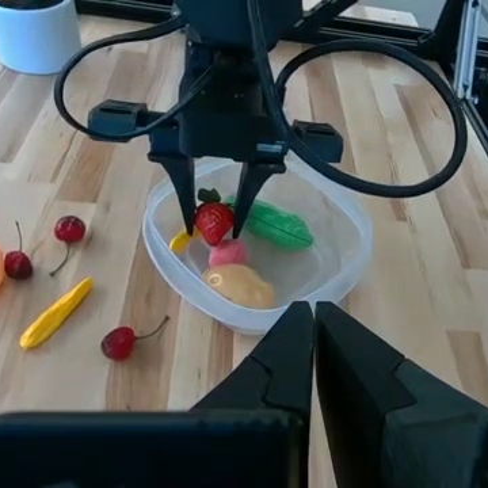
Which side of the strawberry seen at (214, 216), left or right in the camera view, faces away from the yellow pepper seen at (39, 331)? -> Right.
If the two objects switched spots, which would shift right in the camera's view, the strawberry seen at (214, 216) or the berry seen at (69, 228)? -> The berry.
From the camera's own point of view, is the berry toward its right or left? -> Left.
